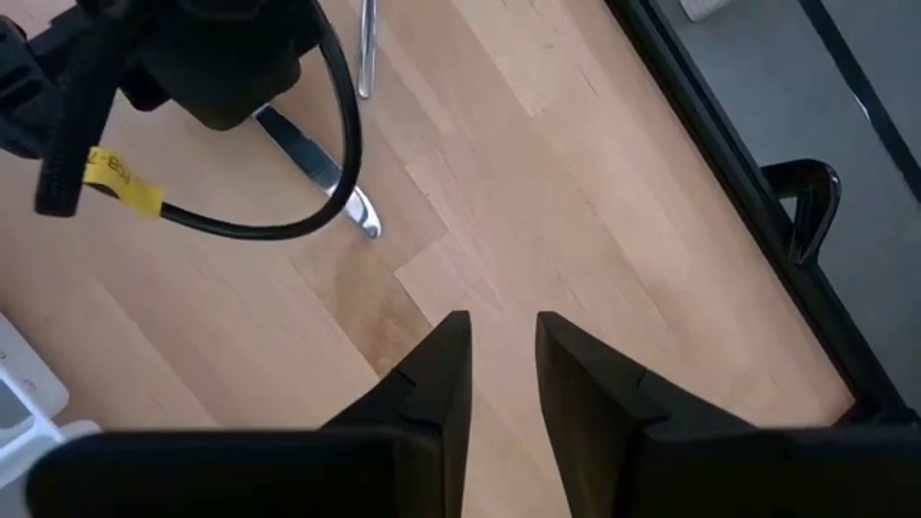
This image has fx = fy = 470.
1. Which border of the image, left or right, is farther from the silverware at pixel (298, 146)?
right
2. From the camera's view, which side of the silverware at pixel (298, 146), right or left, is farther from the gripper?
left
